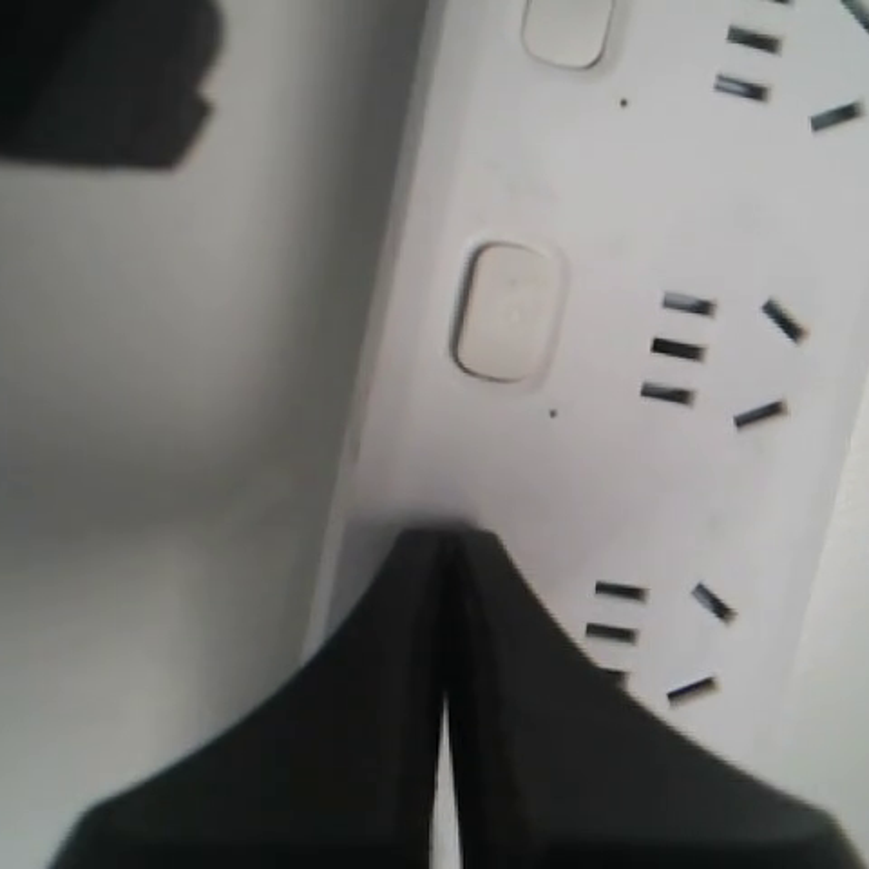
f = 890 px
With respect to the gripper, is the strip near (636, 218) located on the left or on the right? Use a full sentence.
In the photo, the strip near (636, 218) is found to the right of the gripper.
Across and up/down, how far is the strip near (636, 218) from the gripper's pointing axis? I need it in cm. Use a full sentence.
To center the strip near (636, 218) on the tool axis, the gripper moves 2.5 cm right and 5.3 cm up.
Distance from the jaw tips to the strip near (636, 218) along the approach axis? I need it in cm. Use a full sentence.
Projected onto the approach axis, the distance from the fingertips to the strip near (636, 218) comes to 1.3 cm.
